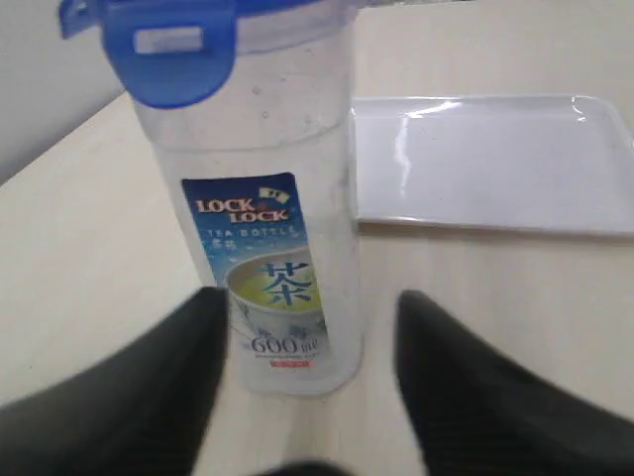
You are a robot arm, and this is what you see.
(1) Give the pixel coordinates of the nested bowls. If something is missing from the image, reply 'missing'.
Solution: missing
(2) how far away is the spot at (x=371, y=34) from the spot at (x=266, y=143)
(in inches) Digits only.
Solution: 21.9
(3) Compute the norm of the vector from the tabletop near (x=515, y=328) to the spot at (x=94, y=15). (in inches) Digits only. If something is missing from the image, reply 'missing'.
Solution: 8.3
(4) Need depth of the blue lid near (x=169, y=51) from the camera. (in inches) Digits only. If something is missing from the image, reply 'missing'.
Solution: 4.6
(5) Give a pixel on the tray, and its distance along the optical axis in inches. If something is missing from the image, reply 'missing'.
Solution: (x=495, y=160), 13.7 inches
